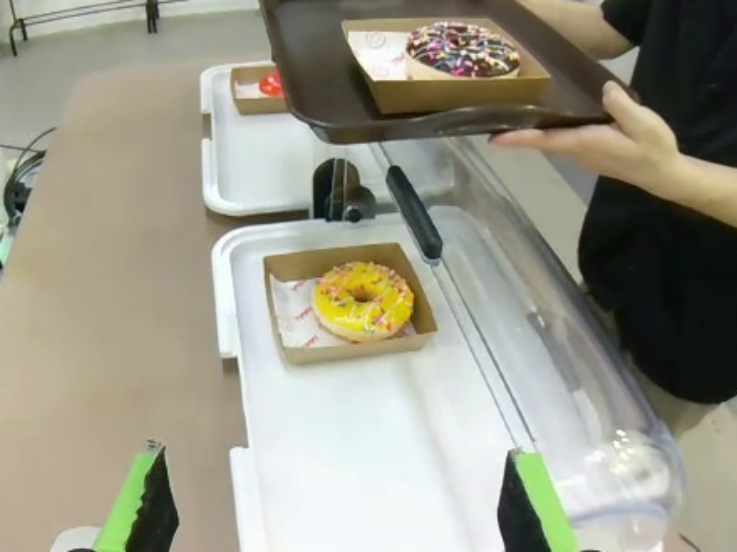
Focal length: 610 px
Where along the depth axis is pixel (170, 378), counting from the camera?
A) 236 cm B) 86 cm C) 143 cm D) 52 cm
D)
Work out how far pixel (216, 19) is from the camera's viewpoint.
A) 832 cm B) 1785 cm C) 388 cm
C)
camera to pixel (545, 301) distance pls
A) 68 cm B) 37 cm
B)
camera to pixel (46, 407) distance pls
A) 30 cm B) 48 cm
B)
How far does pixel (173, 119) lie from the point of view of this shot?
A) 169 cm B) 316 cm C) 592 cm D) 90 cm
D)
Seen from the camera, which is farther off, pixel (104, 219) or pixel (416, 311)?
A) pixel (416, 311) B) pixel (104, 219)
B)
